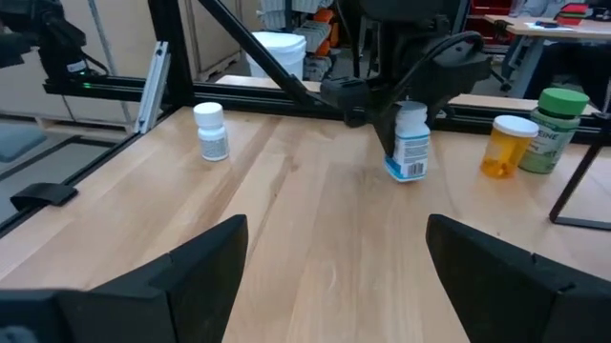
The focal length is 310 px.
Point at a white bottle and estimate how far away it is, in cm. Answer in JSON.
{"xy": [208, 110], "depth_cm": 36.4}
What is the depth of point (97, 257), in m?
0.263
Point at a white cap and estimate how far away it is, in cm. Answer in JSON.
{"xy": [512, 125], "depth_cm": 35.0}
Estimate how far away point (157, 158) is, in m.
0.398
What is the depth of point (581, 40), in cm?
215.5
